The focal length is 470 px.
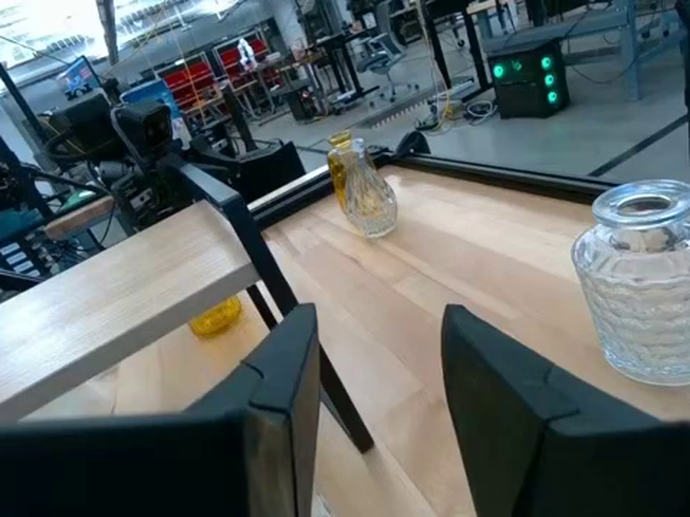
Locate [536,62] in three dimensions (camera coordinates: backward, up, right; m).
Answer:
(-2.696, 1.129, 1.103)

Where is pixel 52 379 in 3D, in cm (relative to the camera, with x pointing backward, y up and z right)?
(-21.3, -5.6, -13.5)

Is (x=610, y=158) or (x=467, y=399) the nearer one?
(x=467, y=399)

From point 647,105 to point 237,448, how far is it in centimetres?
293.8

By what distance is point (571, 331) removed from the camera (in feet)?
1.022

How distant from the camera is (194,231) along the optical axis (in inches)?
12.30

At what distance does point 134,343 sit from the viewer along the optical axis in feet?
0.734

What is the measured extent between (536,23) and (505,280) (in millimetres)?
3207

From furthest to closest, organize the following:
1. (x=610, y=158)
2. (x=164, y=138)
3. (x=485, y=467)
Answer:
(x=610, y=158) → (x=164, y=138) → (x=485, y=467)

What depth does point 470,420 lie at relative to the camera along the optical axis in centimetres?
8.3

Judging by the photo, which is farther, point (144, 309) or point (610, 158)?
point (610, 158)

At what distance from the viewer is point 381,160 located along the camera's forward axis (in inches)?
30.05

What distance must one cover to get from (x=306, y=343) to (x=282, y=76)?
3919 millimetres

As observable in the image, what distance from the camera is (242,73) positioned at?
3.578 metres

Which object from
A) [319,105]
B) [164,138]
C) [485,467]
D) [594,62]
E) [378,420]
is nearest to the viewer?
[485,467]

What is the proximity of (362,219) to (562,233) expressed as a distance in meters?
0.224

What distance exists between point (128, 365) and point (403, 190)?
1.280 ft

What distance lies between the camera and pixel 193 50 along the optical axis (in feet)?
11.139

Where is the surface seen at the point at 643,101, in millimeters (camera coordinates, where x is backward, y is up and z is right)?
(-2451, 823, 1560)

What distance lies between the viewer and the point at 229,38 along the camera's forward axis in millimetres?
3479

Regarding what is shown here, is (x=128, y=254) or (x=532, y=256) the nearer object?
(x=128, y=254)

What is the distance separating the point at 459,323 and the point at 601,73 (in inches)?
141.35

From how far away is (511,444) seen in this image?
67 millimetres
